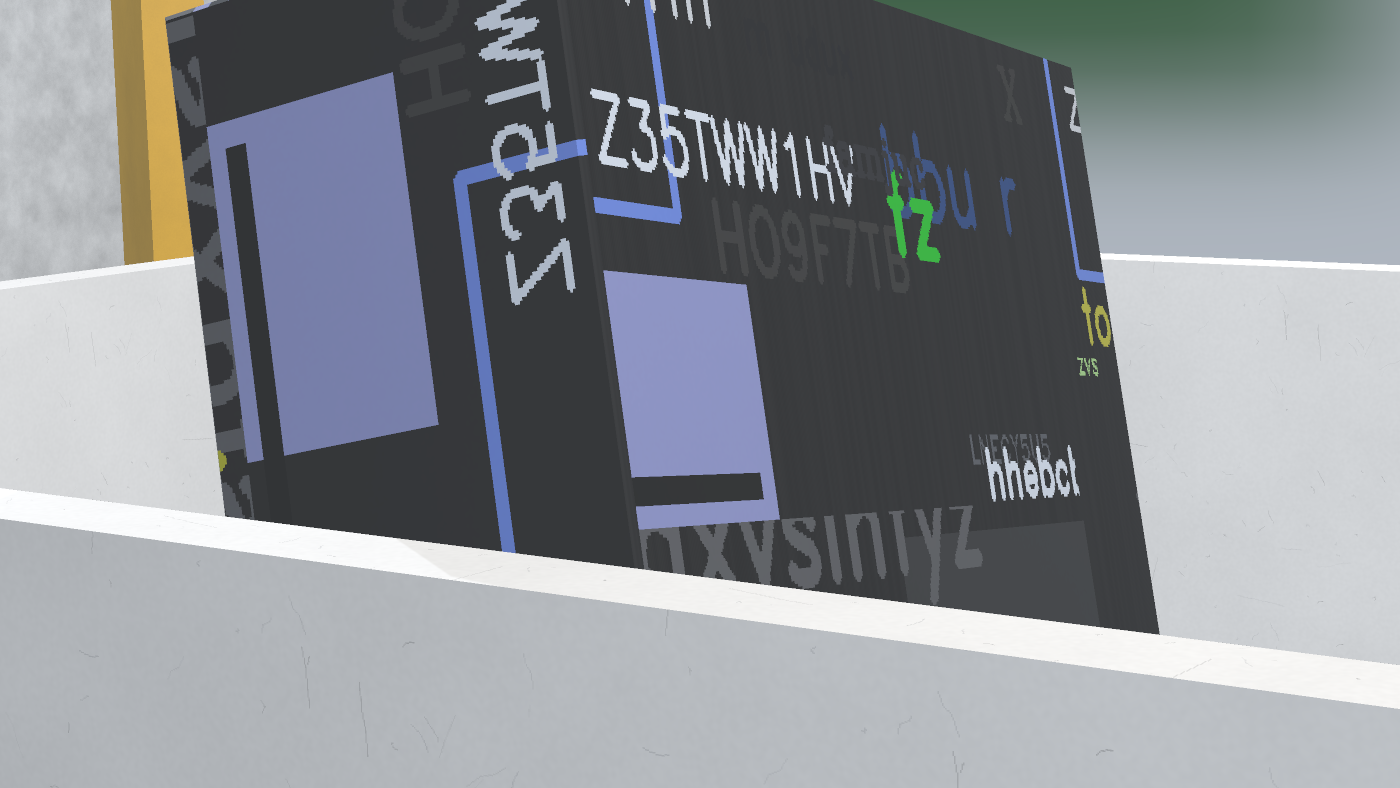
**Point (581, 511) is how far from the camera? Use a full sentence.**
Point (581, 511) is at a depth of 28.0 cm.

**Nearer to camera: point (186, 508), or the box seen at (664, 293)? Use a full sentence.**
Of point (186, 508) and the box seen at (664, 293), the camera is closer to the box seen at (664, 293).

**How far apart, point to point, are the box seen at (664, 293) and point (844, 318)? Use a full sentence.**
Taking depth into account, the box seen at (664, 293) and point (844, 318) are 4.8 cm apart.

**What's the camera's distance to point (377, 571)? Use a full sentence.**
The camera is separated from point (377, 571) by 21.9 cm.

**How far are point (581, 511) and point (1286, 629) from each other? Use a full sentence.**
A string stretched from point (581, 511) to point (1286, 629) would measure 23.8 cm.

